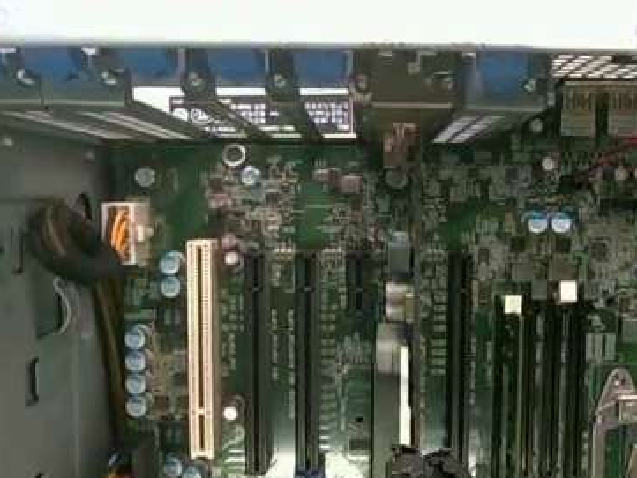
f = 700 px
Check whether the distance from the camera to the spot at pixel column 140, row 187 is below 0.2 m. Nope.
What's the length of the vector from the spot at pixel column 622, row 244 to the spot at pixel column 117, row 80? Somewhere around 203 mm.
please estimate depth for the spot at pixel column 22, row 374 It's 226 mm away.
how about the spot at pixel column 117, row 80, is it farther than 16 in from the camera Nope.
